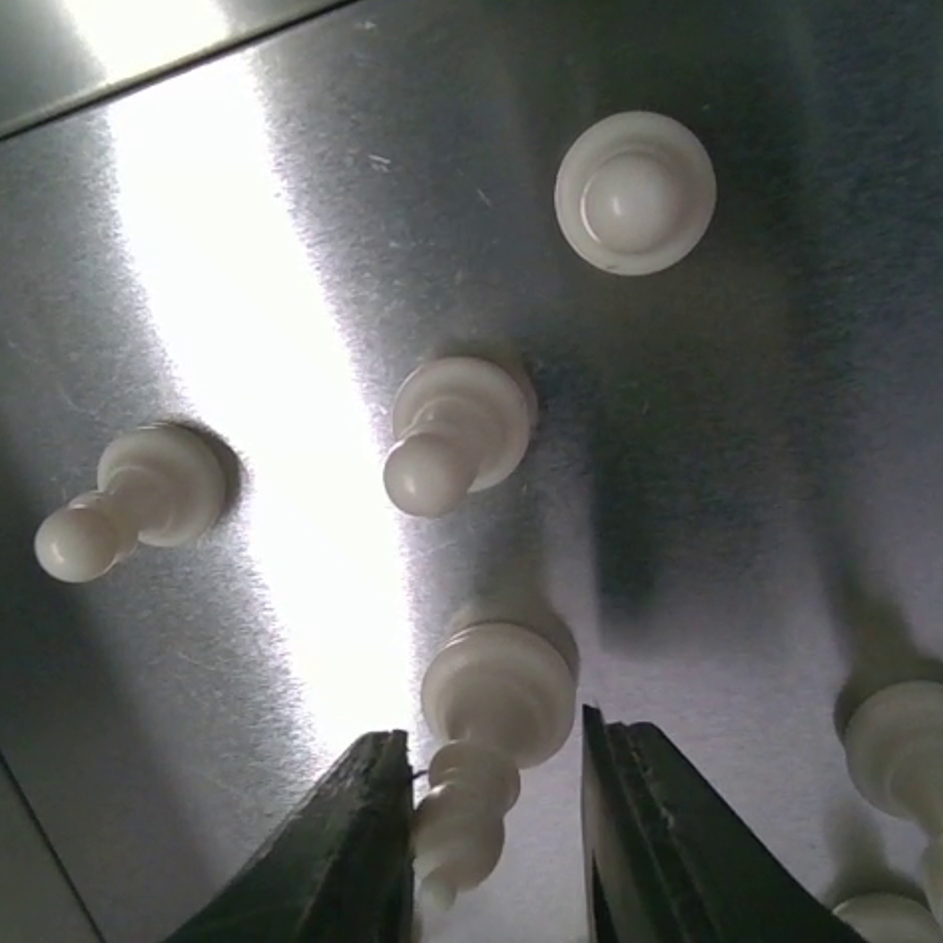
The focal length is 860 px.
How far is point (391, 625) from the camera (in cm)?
11.3
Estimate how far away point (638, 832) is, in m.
0.070
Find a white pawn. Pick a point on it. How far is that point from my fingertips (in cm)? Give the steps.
Where the fingertips would meet: at (515, 776), depth ≈ 9.5 cm
White pawn: at (156, 499), depth ≈ 10.2 cm
Forward = object depth - fingertip depth = 10.2 - 9.5 = 0.7 cm
Right of the fingertips ≈ -4.3 cm
Down from the fingertips ≈ -3.1 cm
Distance = √(forward² + right² + down²) = √(0.7² + (-4.3)² + (-3.1)²) = 5.3 cm
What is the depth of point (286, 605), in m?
0.115
